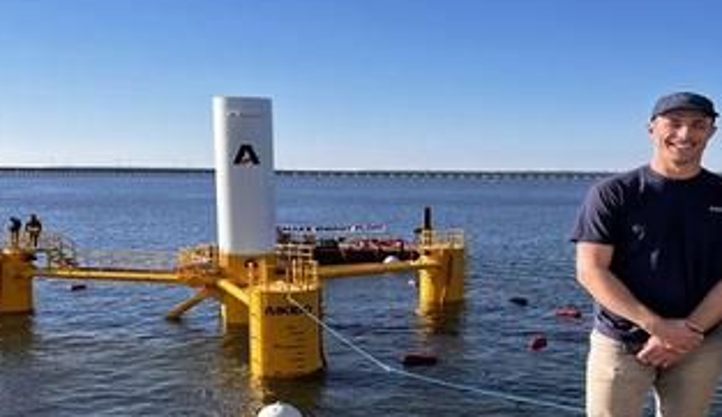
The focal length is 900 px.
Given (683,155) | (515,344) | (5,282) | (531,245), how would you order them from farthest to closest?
(531,245), (5,282), (515,344), (683,155)

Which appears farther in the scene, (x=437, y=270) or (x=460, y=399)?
(x=437, y=270)

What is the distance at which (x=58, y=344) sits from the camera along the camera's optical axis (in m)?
27.1

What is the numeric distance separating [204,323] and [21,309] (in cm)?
674

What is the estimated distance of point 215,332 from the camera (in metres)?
27.7

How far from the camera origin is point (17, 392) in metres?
21.1

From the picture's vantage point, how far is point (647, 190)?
417 centimetres

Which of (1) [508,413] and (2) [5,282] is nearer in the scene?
(1) [508,413]

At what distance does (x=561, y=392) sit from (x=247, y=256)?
8.84 m

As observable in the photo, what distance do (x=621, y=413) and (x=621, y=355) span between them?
0.28 meters

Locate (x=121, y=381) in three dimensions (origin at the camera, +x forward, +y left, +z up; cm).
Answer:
(2207, 570, -418)

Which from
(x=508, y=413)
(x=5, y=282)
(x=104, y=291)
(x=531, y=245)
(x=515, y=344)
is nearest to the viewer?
(x=508, y=413)

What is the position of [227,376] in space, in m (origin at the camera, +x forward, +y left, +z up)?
(21.87, 3.19, -4.07)

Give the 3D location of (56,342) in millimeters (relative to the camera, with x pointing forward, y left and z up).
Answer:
(27463, 8898, -3993)

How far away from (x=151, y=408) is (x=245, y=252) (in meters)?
5.52

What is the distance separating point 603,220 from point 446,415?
14.3 m

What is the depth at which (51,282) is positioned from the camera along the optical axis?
4121cm

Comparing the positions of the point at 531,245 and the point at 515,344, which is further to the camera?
the point at 531,245

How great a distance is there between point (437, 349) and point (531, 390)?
5.50m

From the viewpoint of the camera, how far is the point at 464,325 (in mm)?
29053

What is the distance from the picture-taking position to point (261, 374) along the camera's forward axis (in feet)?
67.7

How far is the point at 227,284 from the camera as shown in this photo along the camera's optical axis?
78.0 feet

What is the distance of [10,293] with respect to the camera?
31.4m
